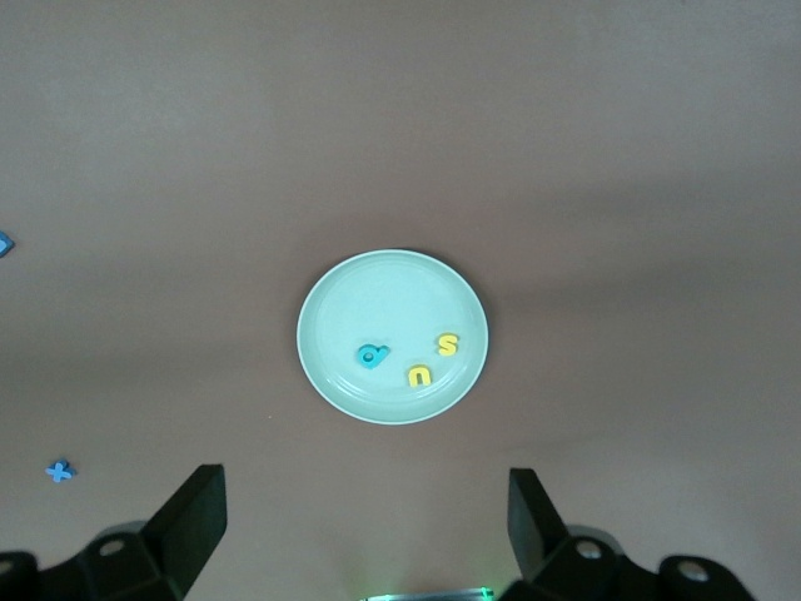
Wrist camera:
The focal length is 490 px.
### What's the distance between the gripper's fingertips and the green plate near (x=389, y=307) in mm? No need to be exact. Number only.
353

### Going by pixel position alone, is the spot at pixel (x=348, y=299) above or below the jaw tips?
above

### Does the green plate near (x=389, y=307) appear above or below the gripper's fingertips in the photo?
above

